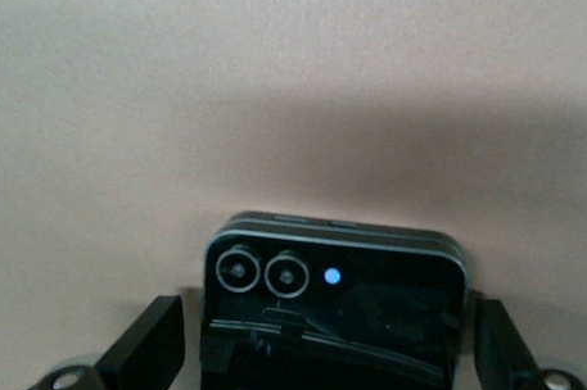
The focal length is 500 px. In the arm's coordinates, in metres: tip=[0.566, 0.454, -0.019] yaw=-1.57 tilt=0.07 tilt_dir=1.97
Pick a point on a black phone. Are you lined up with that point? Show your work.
Black phone: pixel (333, 317)
Spot straight below the gripper: (334, 311)
Error right in the image ≈ 0.003 m
Error up in the image ≈ 0.013 m
Image right, in the arm's axes = (cos(yaw), sin(yaw)) = (cos(-1.57), sin(-1.57)) = (0.001, -1.000)
Image up, in the arm's axes = (-sin(yaw), cos(yaw)) = (1.000, 0.001)
Move = error right * image right + error up * image up = 0.003 * (0.001, -1.000) + 0.013 * (1.000, 0.001) = (0.013, -0.003) m
New position = tip + move = (0.566, 0.454) + (0.013, -0.003) = (0.579, 0.451) m
Length of the move = sqrt(0.013^2 + (-0.003)^2) = 0.013 m
Lined up (within 0.02 m)? 0.013 < 0.02, so yes
